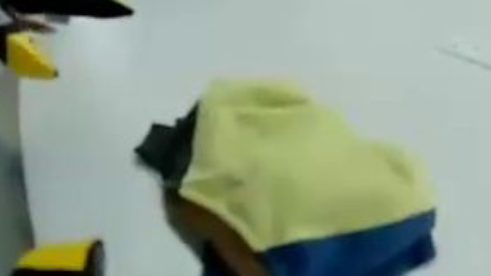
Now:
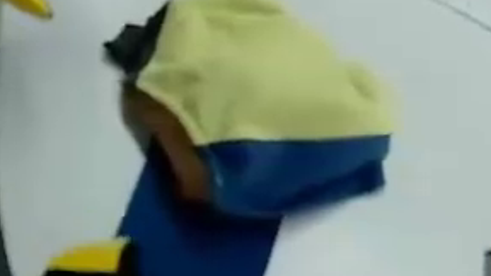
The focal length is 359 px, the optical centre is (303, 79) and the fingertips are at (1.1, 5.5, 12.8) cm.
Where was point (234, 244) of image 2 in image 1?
out of view
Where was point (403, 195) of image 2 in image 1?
[453, 260]
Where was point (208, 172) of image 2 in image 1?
out of view
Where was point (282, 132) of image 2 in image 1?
[334, 227]
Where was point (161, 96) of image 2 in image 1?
[208, 203]
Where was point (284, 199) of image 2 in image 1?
out of view
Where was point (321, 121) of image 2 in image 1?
[368, 210]
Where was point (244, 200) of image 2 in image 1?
out of view
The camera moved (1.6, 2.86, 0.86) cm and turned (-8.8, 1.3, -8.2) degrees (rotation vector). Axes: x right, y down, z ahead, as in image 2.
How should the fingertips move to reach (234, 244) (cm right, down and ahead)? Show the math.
Same point in image 1: out of view, so can't triangulate
Depth ≈ 18.5 cm
Right of the camera ≈ -3.9 cm
Down from the camera ≈ 9.3 cm
Offset = (right, down, depth) − fingertips = (-3.9, 9.3, 18.5) − (1.1, 5.5, 12.8) = (-5.0, 3.8, 5.7) cm
Between the fingers? no
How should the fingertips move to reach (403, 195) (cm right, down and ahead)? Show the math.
Same point in image 1: (453, 260)
Lens distortion: too large to triangulate
Depth ≈ 22.1 cm
Right of the camera ≈ 6.6 cm
Down from the camera ≈ 7.6 cm
Offset = (right, down, depth) − fingertips = (6.6, 7.6, 22.1) − (1.1, 5.5, 12.8) = (5.5, 2.1, 9.3) cm
Between the fingers? no
